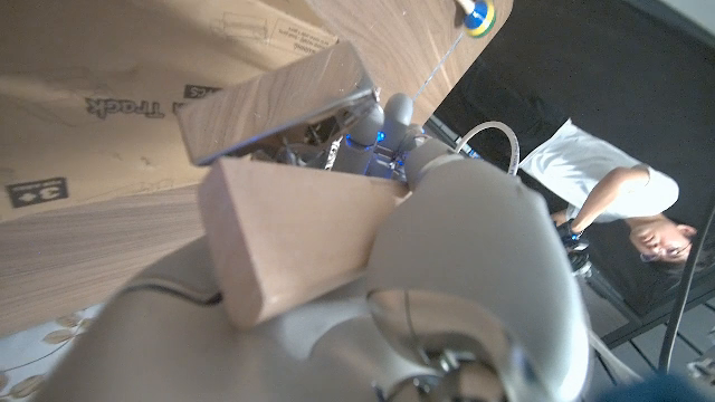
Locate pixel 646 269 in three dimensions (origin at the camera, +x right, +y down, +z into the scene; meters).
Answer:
(1.744, 0.340, 1.526)

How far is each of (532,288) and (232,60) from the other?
0.195m

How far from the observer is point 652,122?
1.222 m

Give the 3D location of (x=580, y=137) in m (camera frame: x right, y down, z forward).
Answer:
(1.062, -0.323, 1.209)

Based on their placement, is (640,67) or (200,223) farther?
(640,67)

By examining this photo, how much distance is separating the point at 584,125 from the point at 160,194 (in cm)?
176.0

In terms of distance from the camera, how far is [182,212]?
0.321 meters

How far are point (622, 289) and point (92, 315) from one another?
238.5cm

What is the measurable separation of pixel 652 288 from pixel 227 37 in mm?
2365

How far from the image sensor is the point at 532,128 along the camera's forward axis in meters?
1.294

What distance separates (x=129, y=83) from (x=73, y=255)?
234mm

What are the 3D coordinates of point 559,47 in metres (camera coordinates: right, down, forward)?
(1.077, -0.820, 1.357)

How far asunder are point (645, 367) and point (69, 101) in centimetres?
237.9

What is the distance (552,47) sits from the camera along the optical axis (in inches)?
53.73

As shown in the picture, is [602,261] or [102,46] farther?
[602,261]

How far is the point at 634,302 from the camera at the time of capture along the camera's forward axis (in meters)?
1.551

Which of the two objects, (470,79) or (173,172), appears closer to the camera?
(173,172)

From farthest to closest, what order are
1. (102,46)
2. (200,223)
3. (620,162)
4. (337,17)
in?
(620,162) → (200,223) → (337,17) → (102,46)

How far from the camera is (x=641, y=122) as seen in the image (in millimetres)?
1233

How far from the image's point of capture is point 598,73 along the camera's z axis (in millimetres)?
1302

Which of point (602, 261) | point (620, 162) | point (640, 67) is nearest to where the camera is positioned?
point (620, 162)

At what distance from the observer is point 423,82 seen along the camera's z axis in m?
0.575

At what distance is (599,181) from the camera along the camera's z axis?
1.170 m
